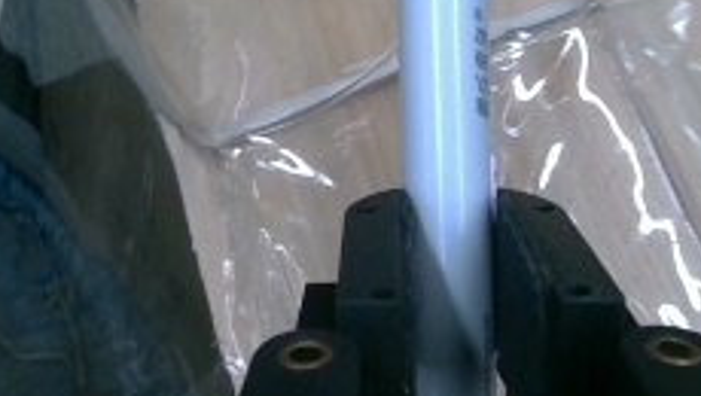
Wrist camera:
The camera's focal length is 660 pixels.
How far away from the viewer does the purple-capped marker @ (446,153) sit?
about 10.6 centimeters
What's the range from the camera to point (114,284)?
about 32.2 centimeters
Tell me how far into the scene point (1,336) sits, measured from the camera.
about 25.9 centimeters
